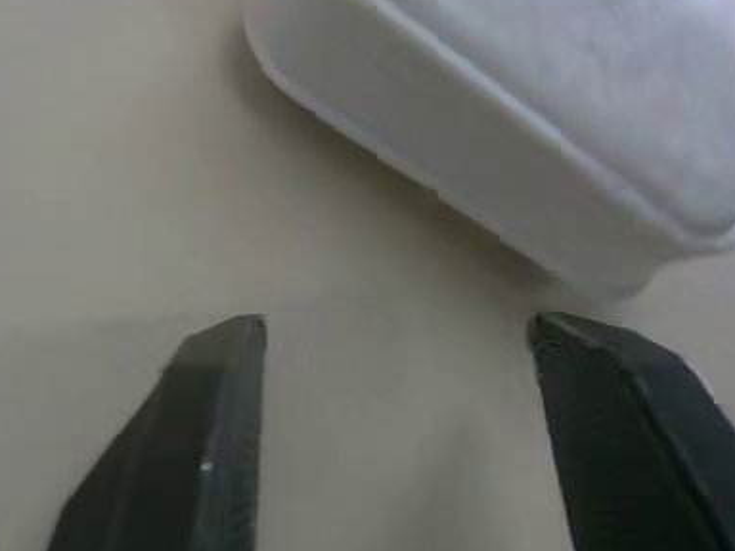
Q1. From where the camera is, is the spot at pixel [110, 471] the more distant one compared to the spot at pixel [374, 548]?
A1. no

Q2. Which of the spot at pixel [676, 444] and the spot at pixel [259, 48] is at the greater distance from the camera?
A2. the spot at pixel [259, 48]

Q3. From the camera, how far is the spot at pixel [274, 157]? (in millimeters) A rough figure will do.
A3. 124 mm

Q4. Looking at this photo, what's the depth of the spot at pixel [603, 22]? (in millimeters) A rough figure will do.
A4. 119 mm

